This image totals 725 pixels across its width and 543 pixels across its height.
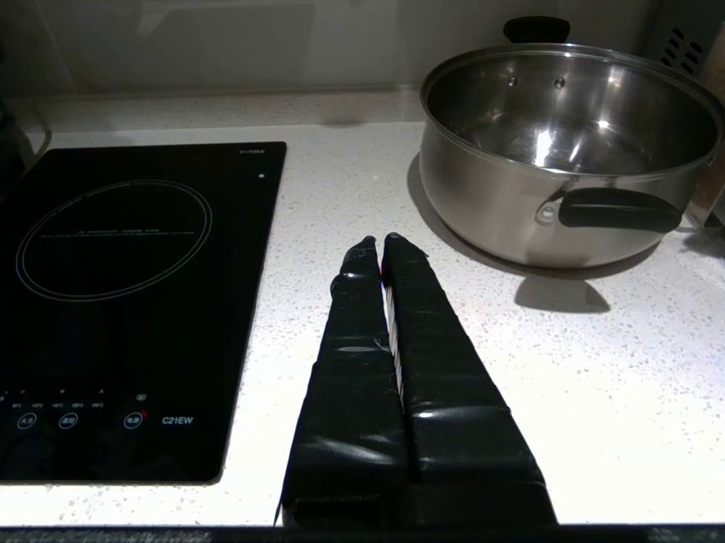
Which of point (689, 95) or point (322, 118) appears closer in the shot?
point (689, 95)

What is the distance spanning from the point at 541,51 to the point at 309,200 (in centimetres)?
25.0

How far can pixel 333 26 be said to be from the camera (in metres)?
0.555

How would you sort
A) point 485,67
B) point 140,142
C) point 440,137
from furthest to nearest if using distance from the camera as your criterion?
point 140,142, point 485,67, point 440,137

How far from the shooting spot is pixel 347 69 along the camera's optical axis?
0.582 metres

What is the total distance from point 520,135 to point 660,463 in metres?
0.298

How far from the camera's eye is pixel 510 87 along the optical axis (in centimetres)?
45.4

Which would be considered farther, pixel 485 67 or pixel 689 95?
pixel 485 67

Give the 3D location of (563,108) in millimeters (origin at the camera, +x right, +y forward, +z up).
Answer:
(185, 453, 151)

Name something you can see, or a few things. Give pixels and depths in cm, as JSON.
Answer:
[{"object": "black induction hob", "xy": [66, 302], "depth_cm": 37.4}]

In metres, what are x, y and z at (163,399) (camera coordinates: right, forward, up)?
(-0.130, 0.313, -0.084)

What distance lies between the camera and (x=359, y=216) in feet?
1.425

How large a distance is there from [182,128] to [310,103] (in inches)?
5.84

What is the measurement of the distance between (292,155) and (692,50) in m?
0.372

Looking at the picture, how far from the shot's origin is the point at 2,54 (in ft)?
1.595

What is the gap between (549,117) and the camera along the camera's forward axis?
456 millimetres

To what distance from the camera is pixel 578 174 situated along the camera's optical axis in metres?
0.303

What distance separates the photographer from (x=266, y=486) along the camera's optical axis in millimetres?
274
